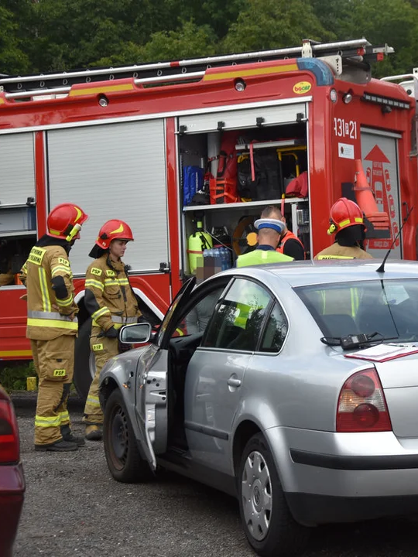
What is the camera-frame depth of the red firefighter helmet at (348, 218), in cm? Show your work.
Edges: (329, 216), (364, 216)
True span across the view ≈ 28.0 cm
Apparent span = 364 - 329 = 35 px
Focal length ≈ 1170 px
Depth = focal length × true span / apparent span = 1170 × 28.0 / 35 = 936.0 cm
